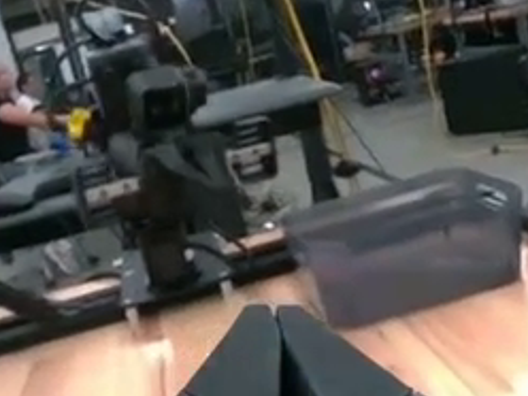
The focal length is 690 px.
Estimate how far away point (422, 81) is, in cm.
477.8
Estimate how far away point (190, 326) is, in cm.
69.8
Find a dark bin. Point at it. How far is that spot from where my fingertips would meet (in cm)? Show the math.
Where the fingertips would meet: at (286, 331), depth ≈ 10.9 cm
Dark bin: at (405, 248), depth ≈ 58.4 cm
Forward = object depth − fingertip depth = 58.4 − 10.9 = 47.5 cm
Right of the fingertips ≈ 14.7 cm
Down from the fingertips ≈ 1.0 cm
Straight-line distance = √(forward² + right² + down²) = √(47.5² + 14.7² + 1.0²) = 49.7 cm
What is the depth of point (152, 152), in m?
0.566
